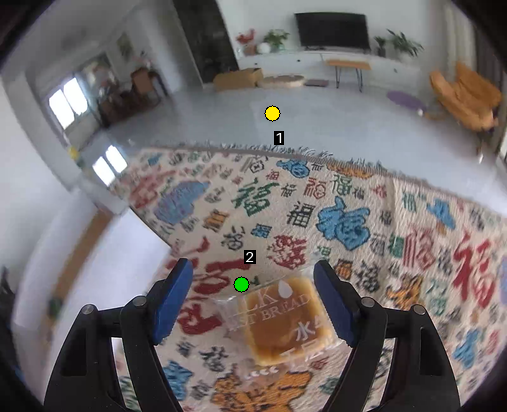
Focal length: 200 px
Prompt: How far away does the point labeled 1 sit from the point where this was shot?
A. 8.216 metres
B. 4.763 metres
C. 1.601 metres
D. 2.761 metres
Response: C.

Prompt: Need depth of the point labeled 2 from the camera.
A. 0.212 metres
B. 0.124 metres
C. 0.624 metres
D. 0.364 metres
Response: A.

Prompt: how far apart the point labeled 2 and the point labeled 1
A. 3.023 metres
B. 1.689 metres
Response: B.

